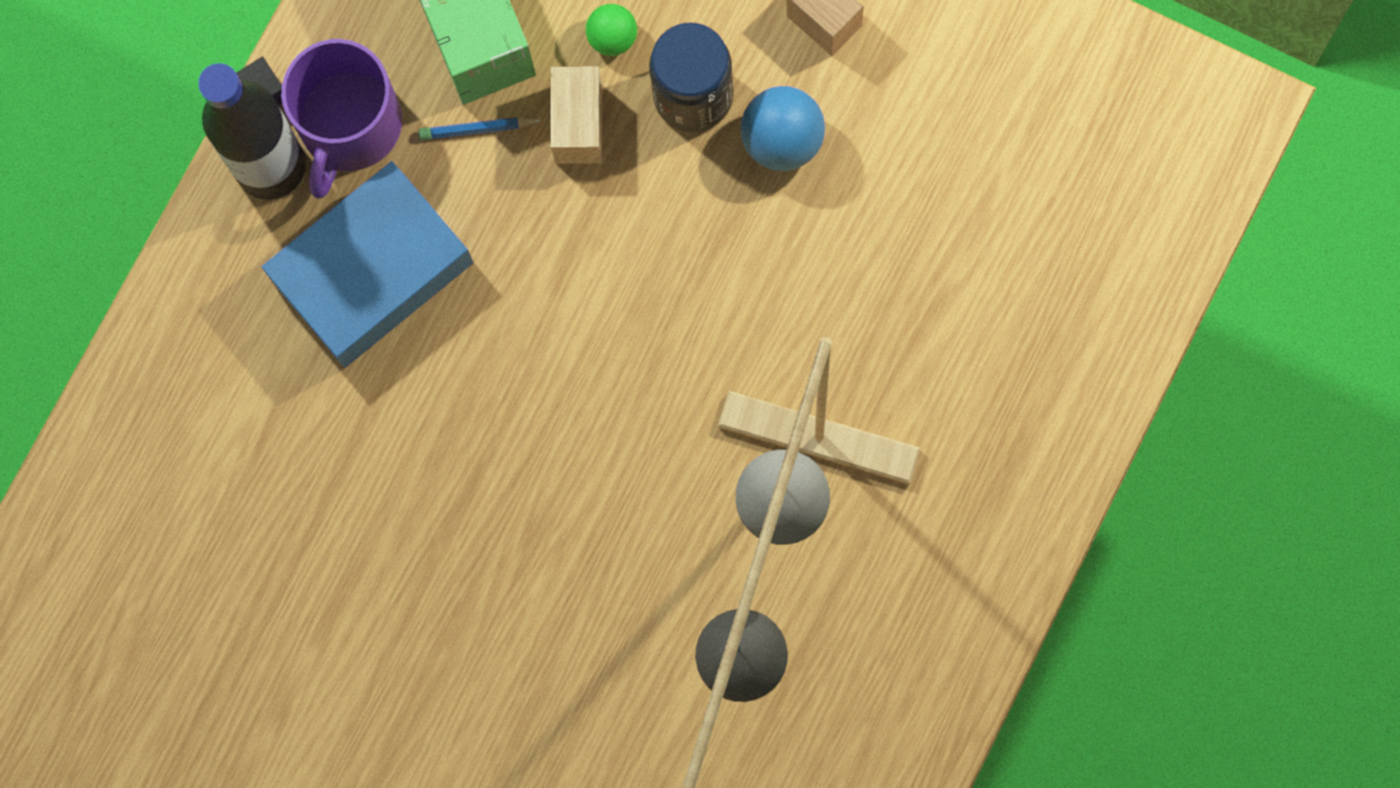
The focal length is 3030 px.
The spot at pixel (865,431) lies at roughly 2.4 meters from the camera.
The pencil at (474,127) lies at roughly 2.5 meters from the camera.
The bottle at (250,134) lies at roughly 2.3 meters from the camera.
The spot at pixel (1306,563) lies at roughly 3.2 meters from the camera.
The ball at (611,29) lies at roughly 2.5 meters from the camera.
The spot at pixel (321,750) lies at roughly 2.4 meters from the camera.
